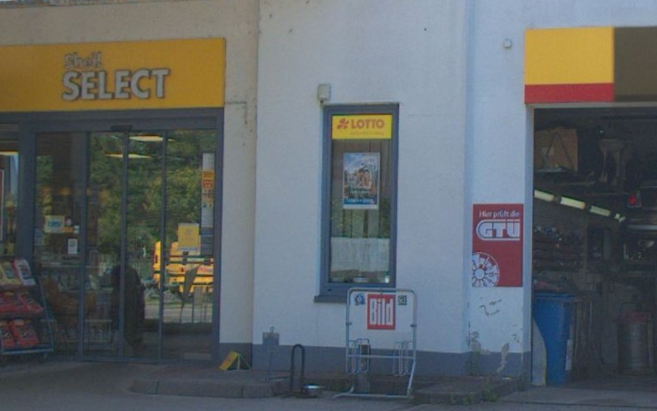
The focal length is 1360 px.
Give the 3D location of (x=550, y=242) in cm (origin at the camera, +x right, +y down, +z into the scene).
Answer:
(285, 45, 1725)

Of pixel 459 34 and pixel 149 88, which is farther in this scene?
pixel 149 88

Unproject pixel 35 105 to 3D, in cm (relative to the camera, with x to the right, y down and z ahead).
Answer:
(-368, -120, 1781)

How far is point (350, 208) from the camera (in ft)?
52.1

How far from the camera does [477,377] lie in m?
15.2

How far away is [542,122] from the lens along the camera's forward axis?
17.2 meters

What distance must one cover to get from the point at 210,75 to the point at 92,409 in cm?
490

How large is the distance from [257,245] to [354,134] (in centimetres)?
181

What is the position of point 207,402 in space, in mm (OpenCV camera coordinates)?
(-1244, 1944, 14246)

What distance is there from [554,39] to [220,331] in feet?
17.2

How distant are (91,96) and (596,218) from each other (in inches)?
300

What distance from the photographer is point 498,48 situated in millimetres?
15493

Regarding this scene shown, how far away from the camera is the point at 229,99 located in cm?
1679

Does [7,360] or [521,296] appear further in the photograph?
[7,360]

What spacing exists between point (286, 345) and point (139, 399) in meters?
2.13

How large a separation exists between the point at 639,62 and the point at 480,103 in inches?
74.4

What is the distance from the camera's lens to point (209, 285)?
1733cm

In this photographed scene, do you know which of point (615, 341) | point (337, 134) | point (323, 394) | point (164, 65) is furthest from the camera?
point (615, 341)

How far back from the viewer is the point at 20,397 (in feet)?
47.6

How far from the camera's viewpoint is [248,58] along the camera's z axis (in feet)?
54.9

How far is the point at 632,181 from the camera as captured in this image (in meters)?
17.2

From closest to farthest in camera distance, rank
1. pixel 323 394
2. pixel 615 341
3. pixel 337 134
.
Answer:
pixel 323 394 < pixel 337 134 < pixel 615 341

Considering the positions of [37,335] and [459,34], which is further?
[37,335]
